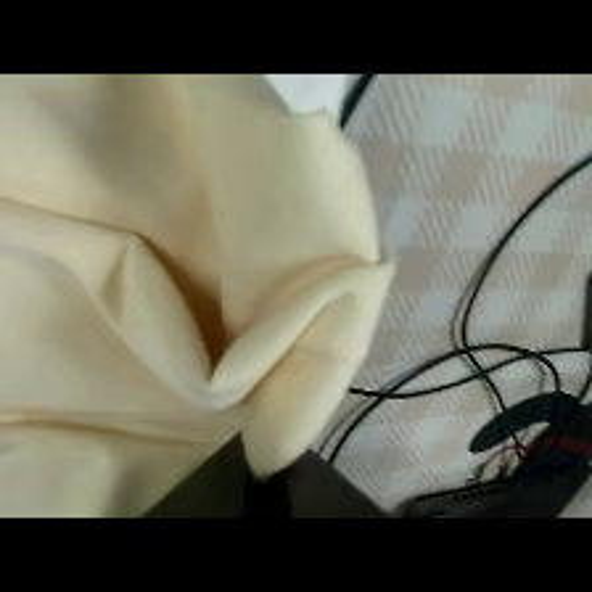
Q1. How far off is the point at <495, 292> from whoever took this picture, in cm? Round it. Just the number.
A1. 51

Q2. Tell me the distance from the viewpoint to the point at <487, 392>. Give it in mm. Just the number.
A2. 589

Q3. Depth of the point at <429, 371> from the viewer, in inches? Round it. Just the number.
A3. 21

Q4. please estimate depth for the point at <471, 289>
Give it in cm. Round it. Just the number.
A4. 49

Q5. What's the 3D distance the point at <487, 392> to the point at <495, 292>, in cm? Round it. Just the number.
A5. 12

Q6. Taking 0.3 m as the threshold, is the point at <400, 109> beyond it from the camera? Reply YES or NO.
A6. YES

